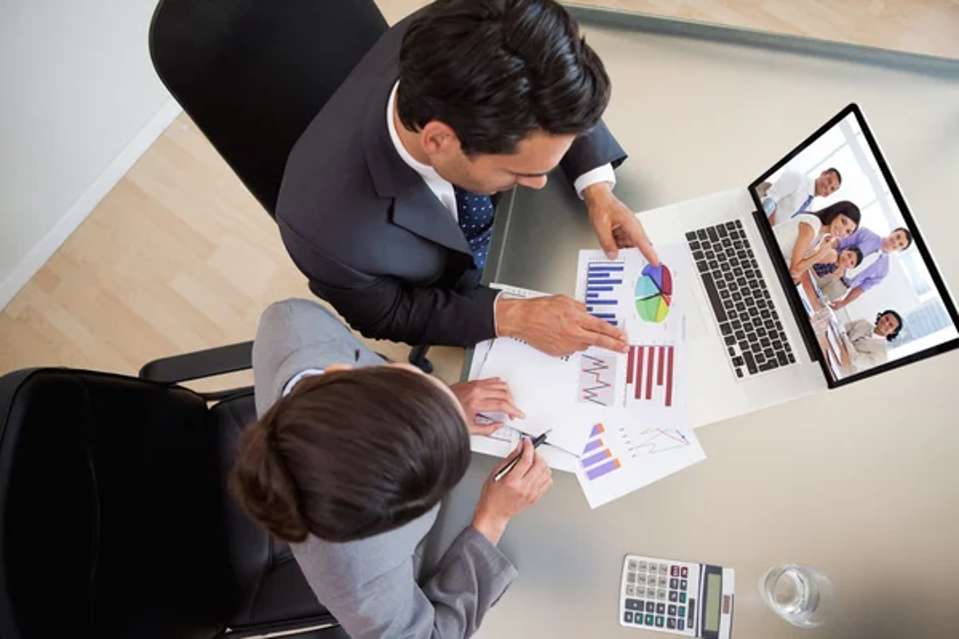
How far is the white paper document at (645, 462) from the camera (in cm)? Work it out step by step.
Endpoints: (577, 479), (690, 429)
Actual size ~ 18.4 cm
Size in pixels = sqrt((690 - 577)**2 + (479 - 429)**2) = 124 px
Focal length ~ 670 px
Distance from the camera = focal length * actual size / size in pixels = 670 * 18.4 / 124 = 99.4 cm
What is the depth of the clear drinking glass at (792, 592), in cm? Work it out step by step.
Endpoints: (760, 591), (833, 591)
Actual size ~ 10.4 cm
Size in pixels = 833 - 760 = 73 px
Distance from the camera = focal length * actual size / size in pixels = 670 * 10.4 / 73 = 95.5 cm
